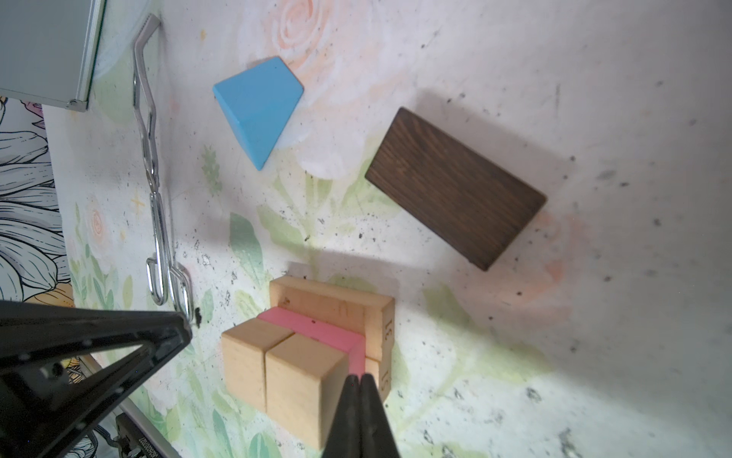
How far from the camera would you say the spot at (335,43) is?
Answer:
0.124 meters
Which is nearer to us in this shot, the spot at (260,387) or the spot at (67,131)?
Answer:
the spot at (260,387)
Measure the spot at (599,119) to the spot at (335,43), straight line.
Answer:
0.111 meters
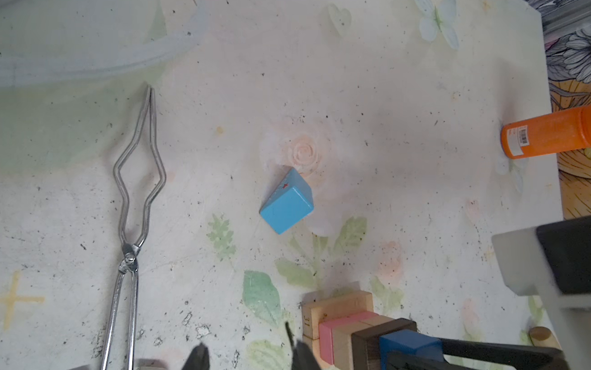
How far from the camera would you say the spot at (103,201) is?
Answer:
0.195 meters
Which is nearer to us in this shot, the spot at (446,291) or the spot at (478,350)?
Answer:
the spot at (478,350)
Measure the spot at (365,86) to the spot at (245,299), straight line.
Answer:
0.252 meters
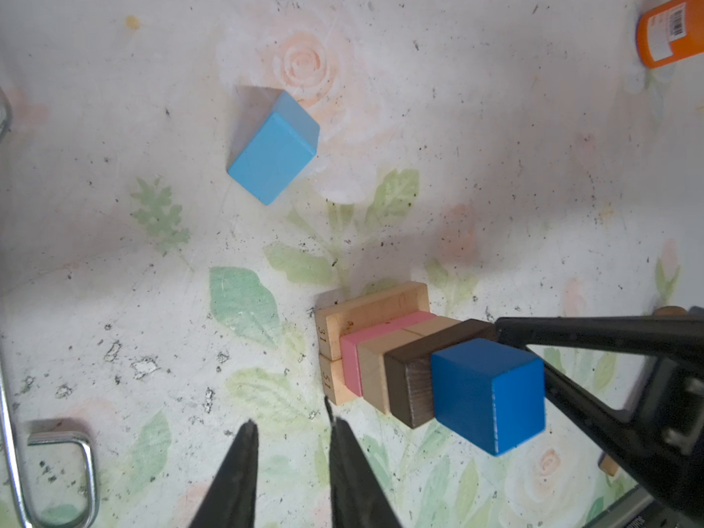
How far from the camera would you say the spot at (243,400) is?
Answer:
0.174 meters
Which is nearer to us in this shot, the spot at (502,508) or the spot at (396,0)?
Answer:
the spot at (396,0)
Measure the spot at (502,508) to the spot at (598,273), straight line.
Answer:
0.218 meters
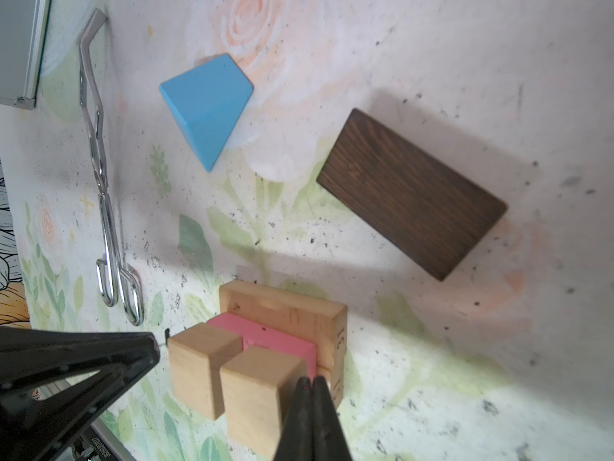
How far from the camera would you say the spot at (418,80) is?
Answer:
0.097 meters
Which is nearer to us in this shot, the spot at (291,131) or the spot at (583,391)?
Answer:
the spot at (583,391)
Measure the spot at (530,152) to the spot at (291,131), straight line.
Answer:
0.093 meters
